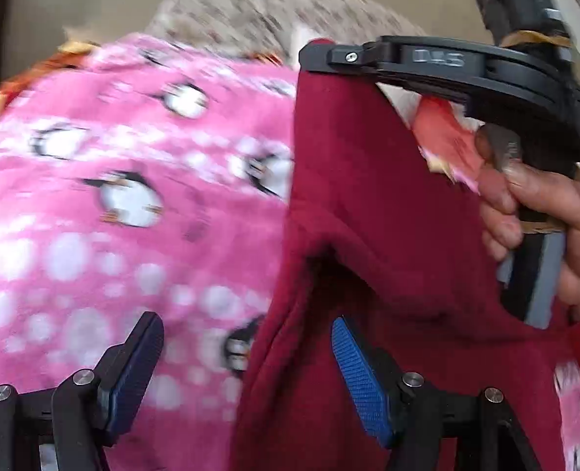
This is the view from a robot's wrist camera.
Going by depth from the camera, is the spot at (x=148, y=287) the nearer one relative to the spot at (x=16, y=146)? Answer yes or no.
Yes.

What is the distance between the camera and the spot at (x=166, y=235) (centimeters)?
14.1 cm.

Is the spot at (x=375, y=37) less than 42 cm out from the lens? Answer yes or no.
No.

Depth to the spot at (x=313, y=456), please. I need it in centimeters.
9.9 cm.

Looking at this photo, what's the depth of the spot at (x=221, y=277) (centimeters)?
14.5 cm.

